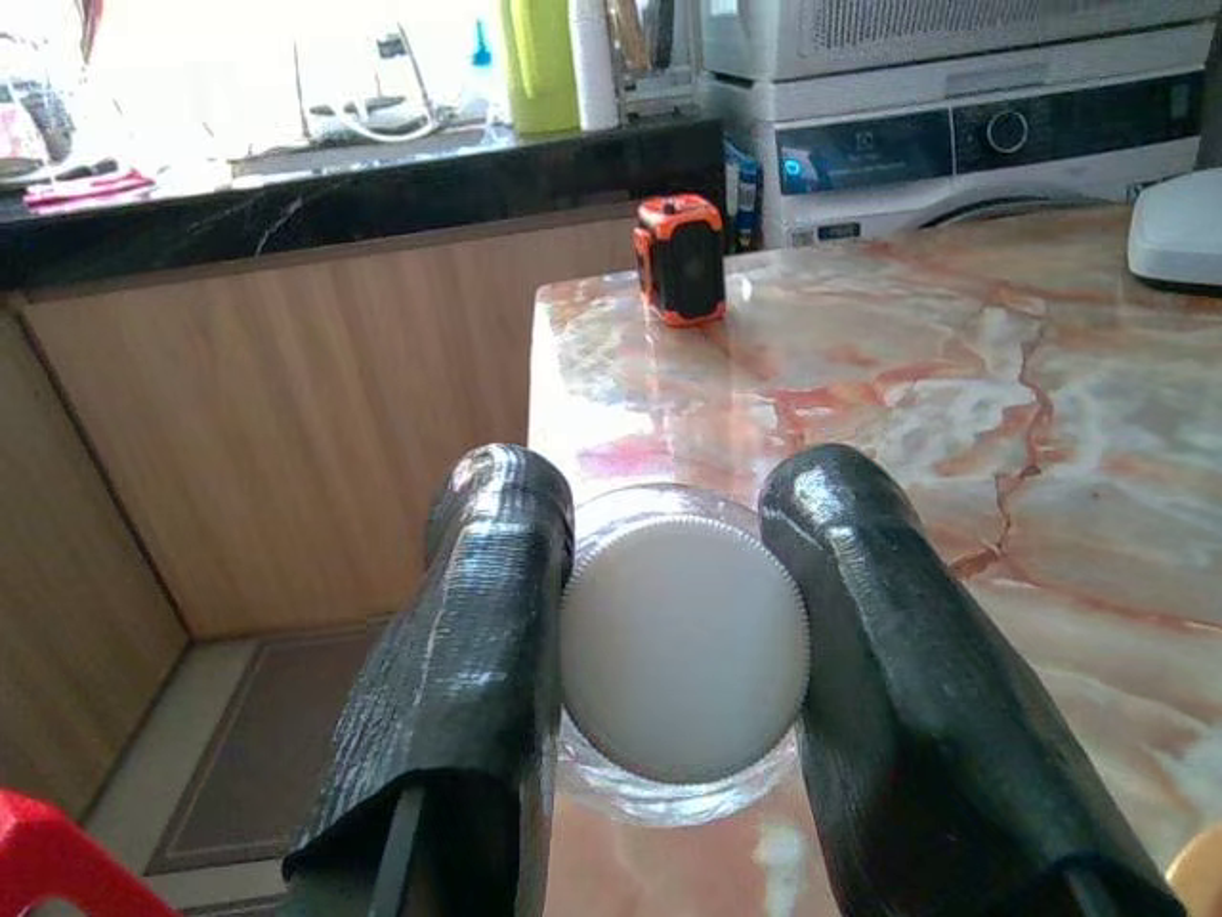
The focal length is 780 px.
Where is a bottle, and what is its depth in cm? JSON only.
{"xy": [537, 115], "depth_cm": 110.4}
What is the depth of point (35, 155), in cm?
130.8
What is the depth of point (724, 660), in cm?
7.9
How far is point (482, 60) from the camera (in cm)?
139.5
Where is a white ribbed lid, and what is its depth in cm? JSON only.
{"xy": [684, 640], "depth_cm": 8.0}
